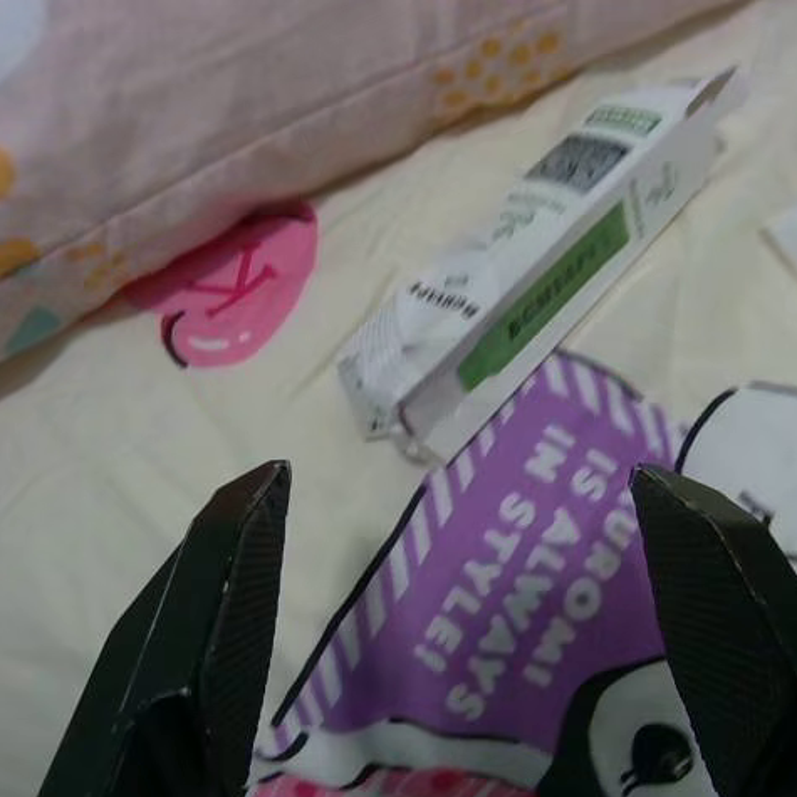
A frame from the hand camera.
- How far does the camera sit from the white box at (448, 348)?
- Its depth is about 17.9 cm.
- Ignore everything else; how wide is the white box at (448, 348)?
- That'd be about 4.1 cm.
